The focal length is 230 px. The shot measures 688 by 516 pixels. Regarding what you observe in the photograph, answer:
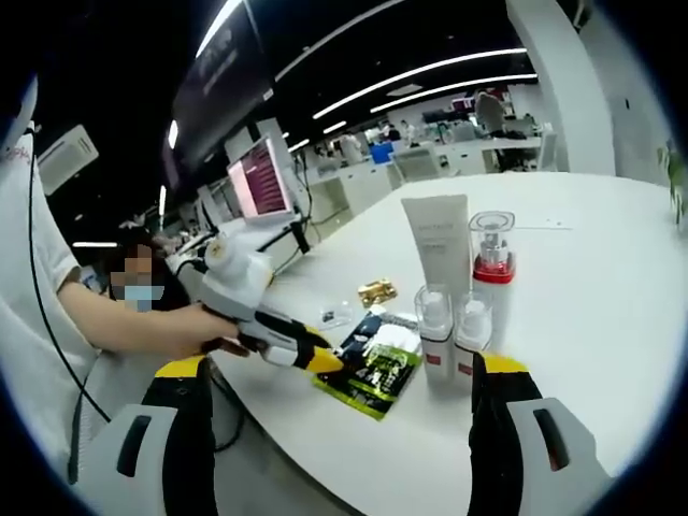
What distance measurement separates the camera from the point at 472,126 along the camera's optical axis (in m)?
3.037

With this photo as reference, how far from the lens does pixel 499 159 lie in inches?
88.68

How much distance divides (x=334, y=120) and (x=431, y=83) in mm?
2593

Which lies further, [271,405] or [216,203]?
[216,203]

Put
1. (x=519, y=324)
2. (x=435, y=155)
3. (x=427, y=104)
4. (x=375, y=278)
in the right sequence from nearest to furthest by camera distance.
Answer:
1. (x=519, y=324)
2. (x=375, y=278)
3. (x=435, y=155)
4. (x=427, y=104)

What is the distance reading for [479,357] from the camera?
0.287 feet

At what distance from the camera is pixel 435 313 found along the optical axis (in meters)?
0.170

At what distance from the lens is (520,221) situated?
42.2 cm

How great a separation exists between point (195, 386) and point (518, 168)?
11.019 feet

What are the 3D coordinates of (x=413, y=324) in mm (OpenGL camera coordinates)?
(105, -94, -307)

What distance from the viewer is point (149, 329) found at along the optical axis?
0.161 metres

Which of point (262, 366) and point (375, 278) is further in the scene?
point (375, 278)

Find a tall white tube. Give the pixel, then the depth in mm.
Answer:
(440,244), 189 mm

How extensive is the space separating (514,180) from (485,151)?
5.126 ft

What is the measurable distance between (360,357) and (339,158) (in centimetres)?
470.9

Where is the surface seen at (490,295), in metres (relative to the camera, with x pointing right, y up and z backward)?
(0.127, -0.030, -0.160)

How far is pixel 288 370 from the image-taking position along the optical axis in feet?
1.024

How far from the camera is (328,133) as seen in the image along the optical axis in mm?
4956

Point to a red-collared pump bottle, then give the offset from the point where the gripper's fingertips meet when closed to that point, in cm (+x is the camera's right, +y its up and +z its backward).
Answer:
(493,258), offset (11.3, 5.6, -2.6)
